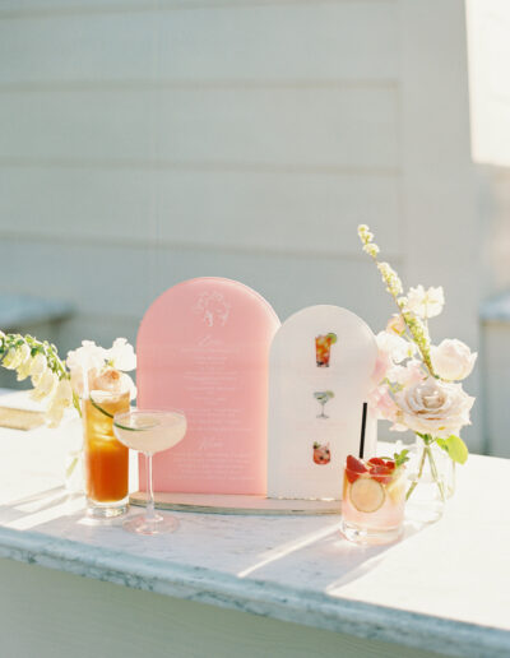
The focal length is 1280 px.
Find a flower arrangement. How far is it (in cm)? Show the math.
Location: (420, 370)
Edge pixels: (364, 225), (443, 497)
Apparent span = √((443 - 364)² + (497 - 225)²) = 283 px
Actual span ≈ 34.9 cm
Depth = focal length · actual span / apparent span = 1280 · 34.9 / 283 = 157.9 cm
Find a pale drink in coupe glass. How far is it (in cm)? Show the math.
Location: (148, 444)
Edge pixels: (148, 409), (151, 533)
Apparent span = √((151 - 148)² + (533 - 409)²) = 124 px
Actual span ≈ 14.9 cm
Depth = focal length · actual span / apparent span = 1280 · 14.9 / 124 = 153.8 cm
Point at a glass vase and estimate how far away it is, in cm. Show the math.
Location: (429, 482)
Edge pixels: (425, 522), (431, 443)
Apparent span = √((431 - 425)² + (522 - 443)²) = 79 px
Actual span ≈ 10.1 cm
Depth = focal length · actual span / apparent span = 1280 · 10.1 / 79 = 163.6 cm
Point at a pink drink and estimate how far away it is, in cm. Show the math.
Location: (372, 500)
Edge pixels: (371, 542), (375, 458)
Apparent span = √((375 - 371)² + (542 - 458)²) = 84 px
Actual span ≈ 10.0 cm
Depth = focal length · actual span / apparent span = 1280 · 10.0 / 84 = 152.4 cm
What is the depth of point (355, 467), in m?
1.513
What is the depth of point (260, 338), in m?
1.641
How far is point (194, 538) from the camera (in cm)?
153.4
